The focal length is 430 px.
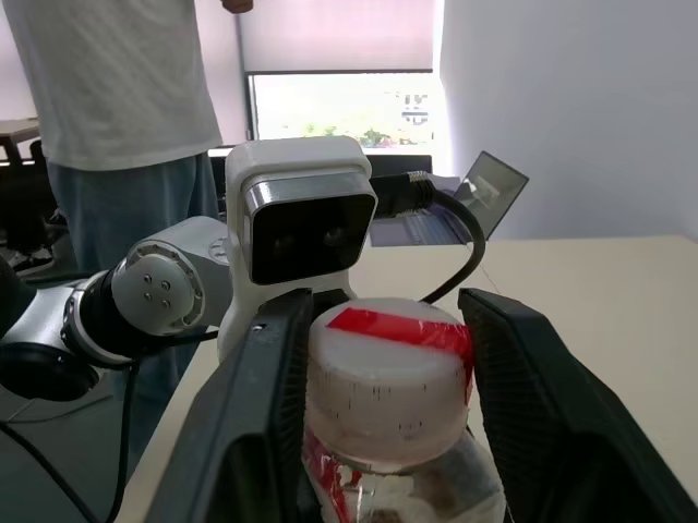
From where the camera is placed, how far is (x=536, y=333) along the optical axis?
74 mm

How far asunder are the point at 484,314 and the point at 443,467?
40 mm

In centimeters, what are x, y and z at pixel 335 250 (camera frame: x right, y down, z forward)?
(-0.2, -0.4, 13.7)

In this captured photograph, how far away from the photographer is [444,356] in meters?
0.085

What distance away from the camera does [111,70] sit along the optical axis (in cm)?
78.7

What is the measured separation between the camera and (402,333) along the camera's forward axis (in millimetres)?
89

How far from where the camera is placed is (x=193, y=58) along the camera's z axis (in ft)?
2.963

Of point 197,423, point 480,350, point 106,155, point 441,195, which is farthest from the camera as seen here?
point 106,155

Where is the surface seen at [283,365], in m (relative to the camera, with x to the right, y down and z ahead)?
(-0.009, 0.016, 0.066)

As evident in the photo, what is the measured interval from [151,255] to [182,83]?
0.808m

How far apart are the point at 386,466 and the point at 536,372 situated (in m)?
0.046

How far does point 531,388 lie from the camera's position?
0.066m

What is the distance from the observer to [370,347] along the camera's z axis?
88 mm

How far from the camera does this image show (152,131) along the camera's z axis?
2.799 ft

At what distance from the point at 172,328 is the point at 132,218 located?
0.699 metres

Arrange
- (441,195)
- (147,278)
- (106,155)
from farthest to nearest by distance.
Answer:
(106,155) → (147,278) → (441,195)

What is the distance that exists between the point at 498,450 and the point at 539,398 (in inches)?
0.82

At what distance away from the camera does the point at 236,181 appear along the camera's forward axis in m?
0.119

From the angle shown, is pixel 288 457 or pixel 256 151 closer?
pixel 288 457

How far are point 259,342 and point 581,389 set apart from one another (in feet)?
0.169

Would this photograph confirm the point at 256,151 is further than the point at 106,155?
No

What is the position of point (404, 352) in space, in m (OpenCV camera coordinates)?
(0.012, 0.018, 0.086)

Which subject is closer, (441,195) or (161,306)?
(441,195)
